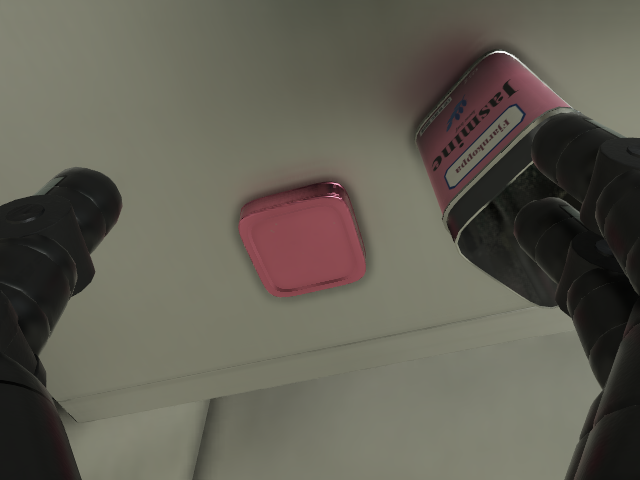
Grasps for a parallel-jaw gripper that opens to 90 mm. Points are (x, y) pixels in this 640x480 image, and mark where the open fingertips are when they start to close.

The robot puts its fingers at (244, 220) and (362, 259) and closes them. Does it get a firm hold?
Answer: No

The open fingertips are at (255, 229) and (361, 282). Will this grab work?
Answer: No

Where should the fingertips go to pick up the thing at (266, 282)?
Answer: [[245, 253], [367, 224]]

